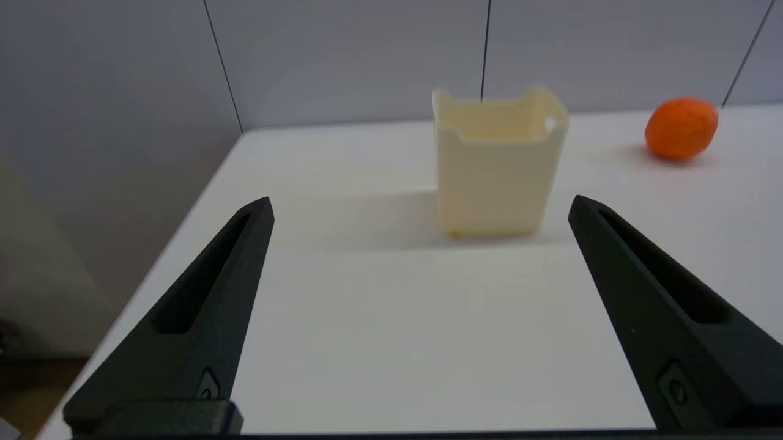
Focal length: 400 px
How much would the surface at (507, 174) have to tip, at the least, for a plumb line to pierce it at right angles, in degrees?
88

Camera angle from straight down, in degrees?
53

